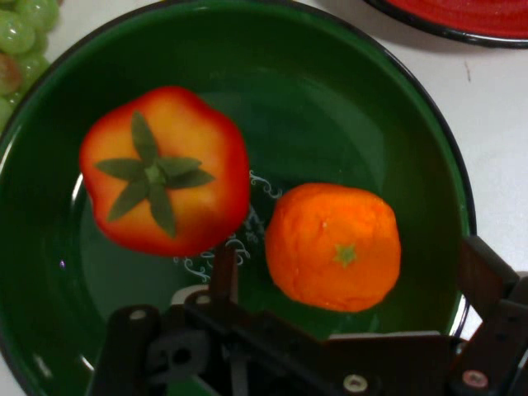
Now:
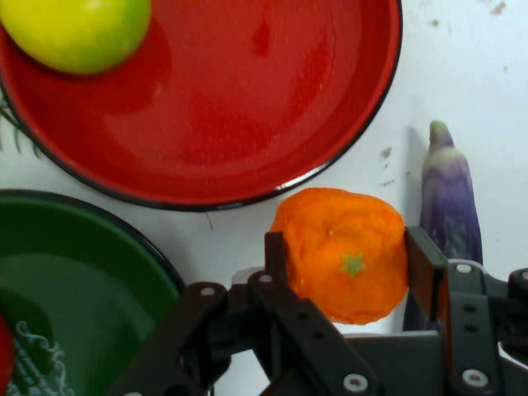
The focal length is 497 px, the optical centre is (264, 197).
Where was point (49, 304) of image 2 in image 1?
[275, 141]
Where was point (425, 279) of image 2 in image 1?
on the gripper
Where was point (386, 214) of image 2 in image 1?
moved
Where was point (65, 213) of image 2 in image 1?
[320, 31]
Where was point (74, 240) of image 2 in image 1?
[318, 69]
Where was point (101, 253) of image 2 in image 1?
[349, 88]
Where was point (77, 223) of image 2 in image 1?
[329, 47]
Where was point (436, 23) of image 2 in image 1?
out of view
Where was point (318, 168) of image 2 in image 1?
out of view
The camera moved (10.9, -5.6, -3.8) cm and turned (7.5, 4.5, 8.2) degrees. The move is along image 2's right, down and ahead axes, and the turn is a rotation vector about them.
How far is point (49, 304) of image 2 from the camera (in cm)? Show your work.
Match in image 1: (275, 141)
Lens distortion: small
Without the rotation = (275, 141) rotated by (-7.5, -4.5, -8.2) degrees = (233, 208)
Shift in x = 233 − 49 = 184 px
Pixels from centre = 233 − 264 = -31 px
Depth = (focal length × move right − pixels from centre × move ahead) ÷ shift = (497 × 10.9 − (-31) × (-3.8)) ÷ 184 = (5417.3 − 117.8) ÷ 184 = 5299.5 ÷ 184 = 28.8 cm
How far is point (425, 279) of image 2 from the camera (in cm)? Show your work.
Match in image 1: it moves with the camera, so can't triangulate
Depth ≈ 16.5 cm
